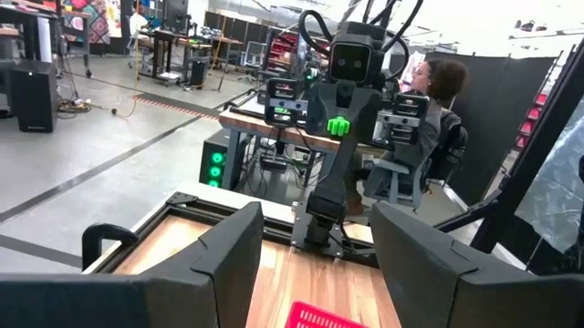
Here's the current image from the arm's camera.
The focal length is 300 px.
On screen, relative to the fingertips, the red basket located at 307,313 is lower.
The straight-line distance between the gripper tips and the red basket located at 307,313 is 440 millimeters.
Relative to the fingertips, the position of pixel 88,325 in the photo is lower.
